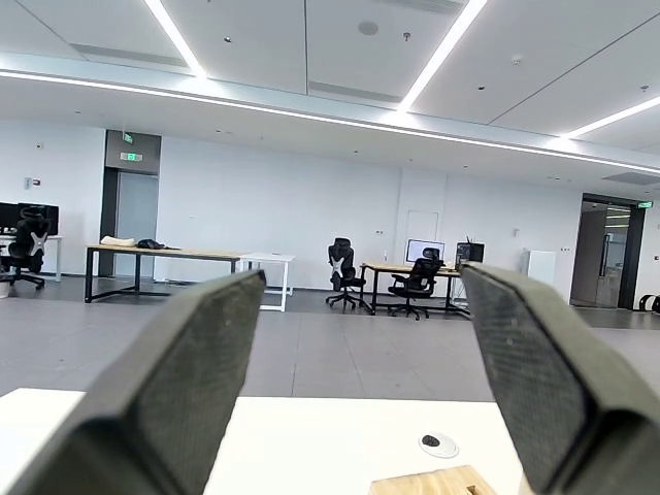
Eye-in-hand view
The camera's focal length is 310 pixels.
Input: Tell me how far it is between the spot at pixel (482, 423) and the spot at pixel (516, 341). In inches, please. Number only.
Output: 22.1
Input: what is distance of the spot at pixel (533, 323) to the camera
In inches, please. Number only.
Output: 2.4
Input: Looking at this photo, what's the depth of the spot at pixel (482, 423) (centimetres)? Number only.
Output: 53.0
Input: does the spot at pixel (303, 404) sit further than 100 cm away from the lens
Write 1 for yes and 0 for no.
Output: 0
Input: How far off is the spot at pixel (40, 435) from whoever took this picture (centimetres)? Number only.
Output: 39.3
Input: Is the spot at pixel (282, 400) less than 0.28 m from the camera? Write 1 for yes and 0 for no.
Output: 0
